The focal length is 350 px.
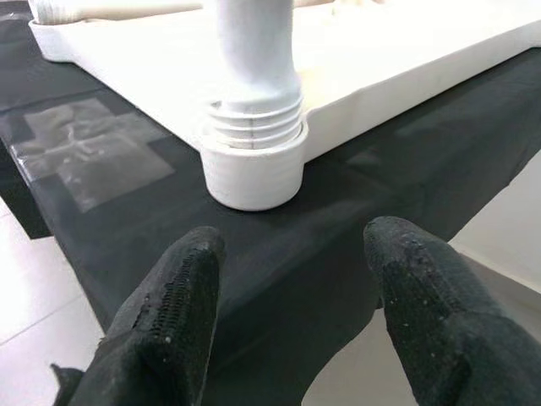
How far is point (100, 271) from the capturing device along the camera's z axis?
144 mm

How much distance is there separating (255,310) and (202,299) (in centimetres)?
7.1

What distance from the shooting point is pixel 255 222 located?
0.17m

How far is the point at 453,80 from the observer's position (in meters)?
0.30

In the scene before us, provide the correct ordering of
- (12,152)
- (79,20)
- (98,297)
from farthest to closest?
(79,20), (12,152), (98,297)

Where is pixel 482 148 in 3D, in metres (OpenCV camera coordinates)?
(0.158, -0.043, 0.257)

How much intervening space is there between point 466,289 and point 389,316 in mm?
27

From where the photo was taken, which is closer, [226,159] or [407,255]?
[407,255]

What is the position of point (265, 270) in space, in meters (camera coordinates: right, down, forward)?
(-0.004, 0.028, 0.147)

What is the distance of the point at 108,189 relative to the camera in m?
0.19

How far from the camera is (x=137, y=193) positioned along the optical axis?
18.5 cm

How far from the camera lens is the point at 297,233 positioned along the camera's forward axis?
16.4cm

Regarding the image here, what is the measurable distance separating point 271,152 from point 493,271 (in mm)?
969

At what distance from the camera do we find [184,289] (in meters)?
0.07

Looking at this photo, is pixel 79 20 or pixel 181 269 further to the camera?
pixel 79 20

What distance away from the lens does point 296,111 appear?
157 mm

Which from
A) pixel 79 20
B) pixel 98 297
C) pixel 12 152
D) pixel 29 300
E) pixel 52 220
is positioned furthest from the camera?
pixel 29 300

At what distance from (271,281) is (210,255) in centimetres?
6.6

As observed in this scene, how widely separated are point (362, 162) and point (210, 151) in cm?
10.1

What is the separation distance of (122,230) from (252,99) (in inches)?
3.48

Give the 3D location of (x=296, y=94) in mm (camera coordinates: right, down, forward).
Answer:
(9, -49, 151)

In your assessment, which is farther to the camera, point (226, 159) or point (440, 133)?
point (440, 133)

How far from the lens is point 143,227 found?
16.4 centimetres
